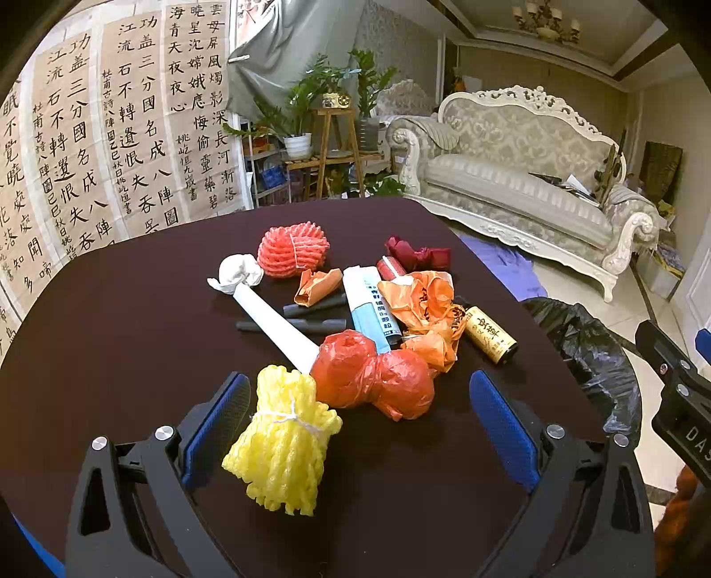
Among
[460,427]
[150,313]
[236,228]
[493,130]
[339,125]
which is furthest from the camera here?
[493,130]

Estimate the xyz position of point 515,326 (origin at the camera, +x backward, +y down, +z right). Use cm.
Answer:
(-22.3, 2.5, 14.6)

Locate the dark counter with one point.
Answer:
[111, 347]

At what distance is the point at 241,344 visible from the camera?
0.207m

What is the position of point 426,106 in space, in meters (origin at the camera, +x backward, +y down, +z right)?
(-3.122, -2.760, 0.966)

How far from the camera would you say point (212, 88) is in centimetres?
76.6

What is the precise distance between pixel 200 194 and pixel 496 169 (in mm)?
1609

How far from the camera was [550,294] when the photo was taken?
1.231 m

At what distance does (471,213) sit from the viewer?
1.531 metres

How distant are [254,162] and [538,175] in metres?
1.913

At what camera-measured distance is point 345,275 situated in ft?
0.793

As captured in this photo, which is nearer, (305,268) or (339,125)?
(305,268)

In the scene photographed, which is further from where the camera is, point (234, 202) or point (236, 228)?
point (234, 202)

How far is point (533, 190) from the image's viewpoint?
4.039ft

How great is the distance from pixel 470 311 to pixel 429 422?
94 mm

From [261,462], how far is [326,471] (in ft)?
0.165

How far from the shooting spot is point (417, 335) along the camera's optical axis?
18.8 cm

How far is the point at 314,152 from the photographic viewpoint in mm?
1313
